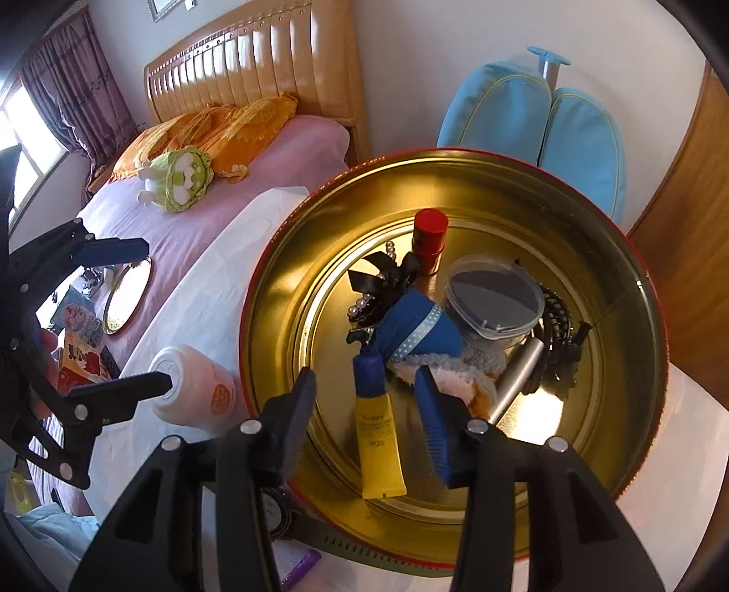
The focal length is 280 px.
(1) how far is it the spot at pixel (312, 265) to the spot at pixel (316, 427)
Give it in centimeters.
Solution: 12.1 centimeters
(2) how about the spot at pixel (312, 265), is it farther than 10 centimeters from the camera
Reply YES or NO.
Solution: YES
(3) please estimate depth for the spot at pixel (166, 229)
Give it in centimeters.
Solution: 68.2 centimeters
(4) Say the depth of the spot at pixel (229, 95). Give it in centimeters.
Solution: 90.6 centimeters
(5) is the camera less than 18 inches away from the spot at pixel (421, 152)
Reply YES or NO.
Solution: YES
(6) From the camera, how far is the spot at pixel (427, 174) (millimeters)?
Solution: 206 millimeters
